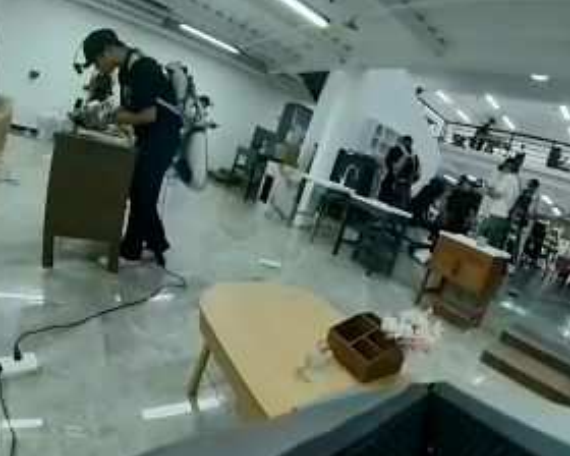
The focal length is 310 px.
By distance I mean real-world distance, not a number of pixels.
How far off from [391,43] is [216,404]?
419.5cm

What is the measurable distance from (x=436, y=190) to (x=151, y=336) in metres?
3.490

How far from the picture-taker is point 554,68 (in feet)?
5.928

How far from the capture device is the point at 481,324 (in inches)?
93.10

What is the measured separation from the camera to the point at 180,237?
9.577ft

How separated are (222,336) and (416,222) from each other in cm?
311.3

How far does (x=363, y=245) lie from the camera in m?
3.663

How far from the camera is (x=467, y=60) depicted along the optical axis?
2.643 metres

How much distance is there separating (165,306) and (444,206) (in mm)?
3087

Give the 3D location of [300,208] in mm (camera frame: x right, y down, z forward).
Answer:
(217, -286, 4708)

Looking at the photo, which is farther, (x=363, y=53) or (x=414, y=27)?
(x=363, y=53)

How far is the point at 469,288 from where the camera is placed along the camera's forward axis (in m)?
2.137

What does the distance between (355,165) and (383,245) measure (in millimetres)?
1348

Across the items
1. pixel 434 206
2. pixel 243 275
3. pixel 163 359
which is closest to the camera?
pixel 163 359

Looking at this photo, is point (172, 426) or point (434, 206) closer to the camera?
point (172, 426)

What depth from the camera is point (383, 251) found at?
338.9 centimetres

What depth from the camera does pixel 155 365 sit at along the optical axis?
1.349 metres

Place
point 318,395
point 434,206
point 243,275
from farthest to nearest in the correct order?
point 434,206, point 243,275, point 318,395

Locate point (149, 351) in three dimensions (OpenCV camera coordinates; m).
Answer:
(-0.641, 0.540, 1.429)

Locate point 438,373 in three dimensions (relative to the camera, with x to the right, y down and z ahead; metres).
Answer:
(0.872, 0.920, 1.610)

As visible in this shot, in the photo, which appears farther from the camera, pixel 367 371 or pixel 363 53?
pixel 363 53

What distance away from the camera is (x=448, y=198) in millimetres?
3373

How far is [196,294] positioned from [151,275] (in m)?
0.324
